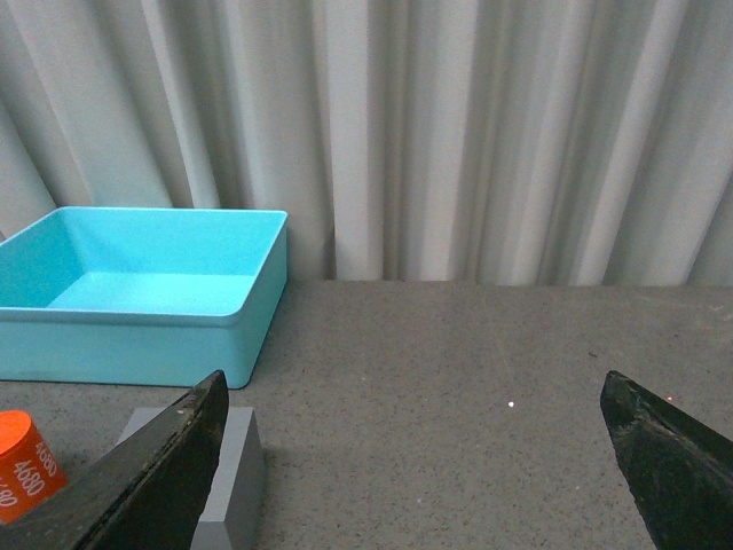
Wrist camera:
- fingertip-to-orange cylinder distance (inches): 13.8
